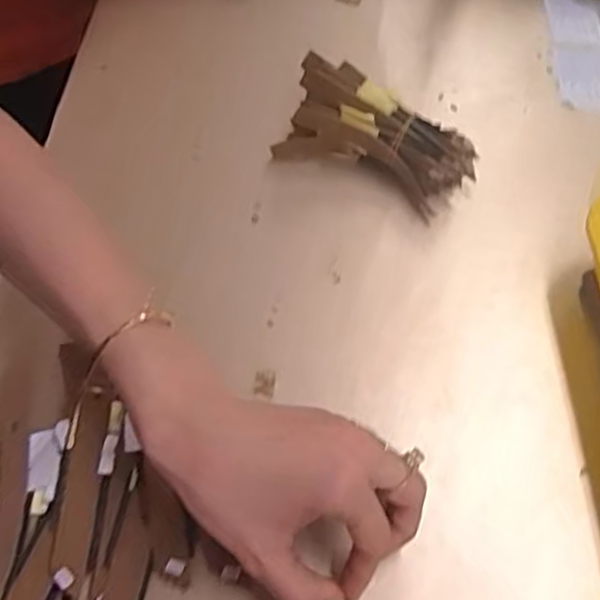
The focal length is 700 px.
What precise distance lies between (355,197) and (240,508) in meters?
0.239

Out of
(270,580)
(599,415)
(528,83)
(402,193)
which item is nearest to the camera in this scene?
(270,580)

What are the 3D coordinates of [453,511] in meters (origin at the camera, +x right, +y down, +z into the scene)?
(0.085, 0.112, 0.391)

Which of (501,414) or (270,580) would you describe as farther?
(501,414)

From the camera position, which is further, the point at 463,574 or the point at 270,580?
the point at 463,574

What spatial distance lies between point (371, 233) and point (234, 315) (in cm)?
10.8

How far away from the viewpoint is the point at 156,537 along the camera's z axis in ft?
1.250

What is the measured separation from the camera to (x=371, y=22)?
581 mm

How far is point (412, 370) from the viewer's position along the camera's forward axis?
1.408ft

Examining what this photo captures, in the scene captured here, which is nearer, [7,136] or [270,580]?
[270,580]

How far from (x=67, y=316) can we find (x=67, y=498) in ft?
0.317

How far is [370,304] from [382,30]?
0.265 meters

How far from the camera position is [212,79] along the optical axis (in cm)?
56.1

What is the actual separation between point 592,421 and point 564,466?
0.130ft

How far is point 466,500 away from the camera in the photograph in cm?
39.3

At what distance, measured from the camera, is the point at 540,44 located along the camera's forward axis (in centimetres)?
55.4

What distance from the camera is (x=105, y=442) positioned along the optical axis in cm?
40.2

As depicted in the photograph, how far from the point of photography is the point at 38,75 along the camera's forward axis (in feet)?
2.233

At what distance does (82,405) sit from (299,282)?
0.143 metres

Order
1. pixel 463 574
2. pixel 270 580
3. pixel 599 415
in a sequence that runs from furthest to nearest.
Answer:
pixel 599 415, pixel 463 574, pixel 270 580

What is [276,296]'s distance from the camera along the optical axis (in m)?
0.455

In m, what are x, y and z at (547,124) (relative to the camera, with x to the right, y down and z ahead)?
(0.199, -0.141, 0.527)

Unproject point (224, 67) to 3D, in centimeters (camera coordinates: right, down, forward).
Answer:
(-6.0, -19.2, 56.7)
